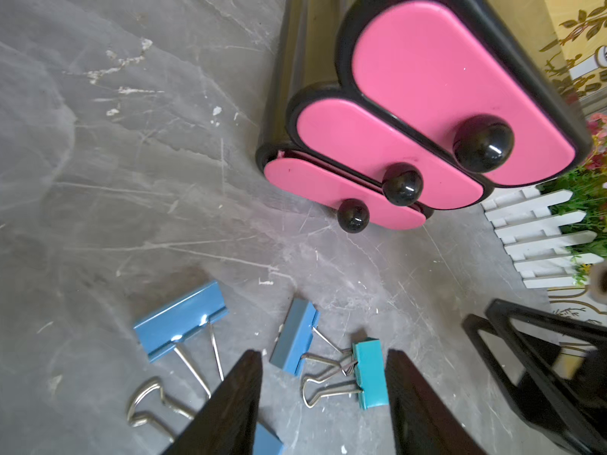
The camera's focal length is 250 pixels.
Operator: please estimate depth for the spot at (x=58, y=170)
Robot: About 17.0cm
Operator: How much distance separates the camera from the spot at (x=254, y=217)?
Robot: About 22.6cm
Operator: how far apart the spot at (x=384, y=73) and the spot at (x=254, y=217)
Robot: About 14.6cm
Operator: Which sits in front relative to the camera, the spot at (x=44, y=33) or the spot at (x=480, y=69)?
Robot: The spot at (x=480, y=69)
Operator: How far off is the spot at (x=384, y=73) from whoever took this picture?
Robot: About 12.3cm
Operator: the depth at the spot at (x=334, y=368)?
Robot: About 23.0cm
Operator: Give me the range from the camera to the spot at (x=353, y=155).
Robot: About 18.2cm
